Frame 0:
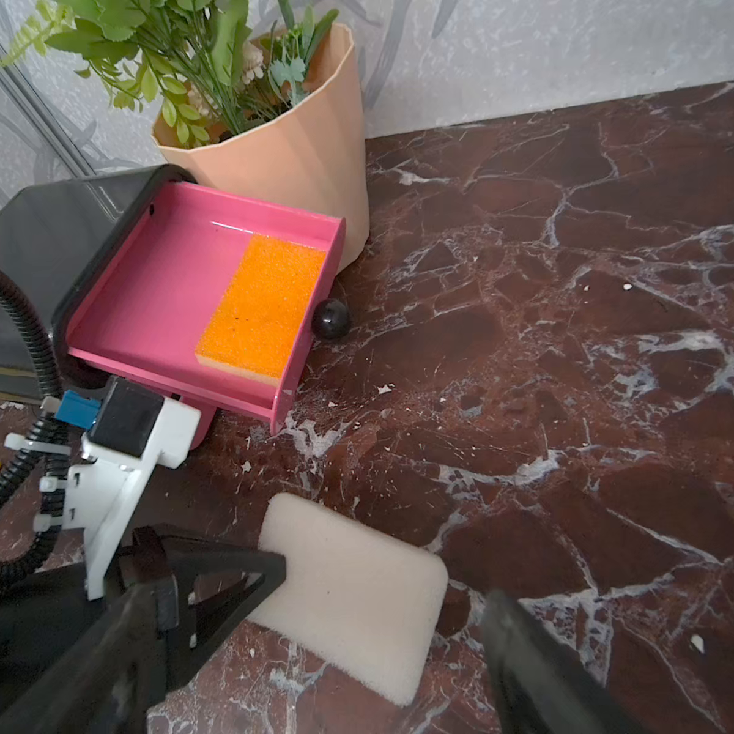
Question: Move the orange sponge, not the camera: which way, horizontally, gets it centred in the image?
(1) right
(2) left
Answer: 1

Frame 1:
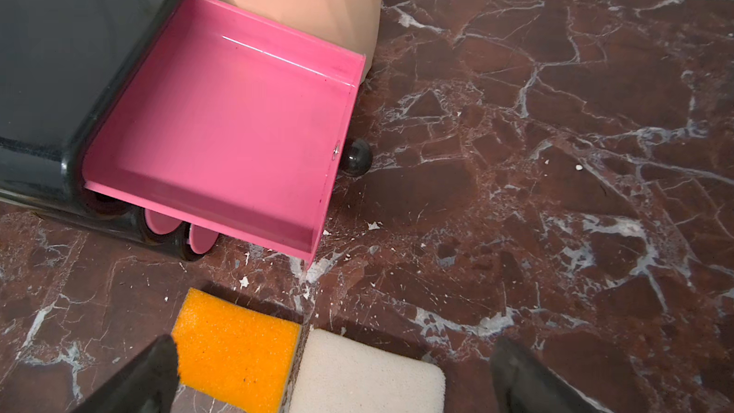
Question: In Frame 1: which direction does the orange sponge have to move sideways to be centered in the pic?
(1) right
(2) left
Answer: 1

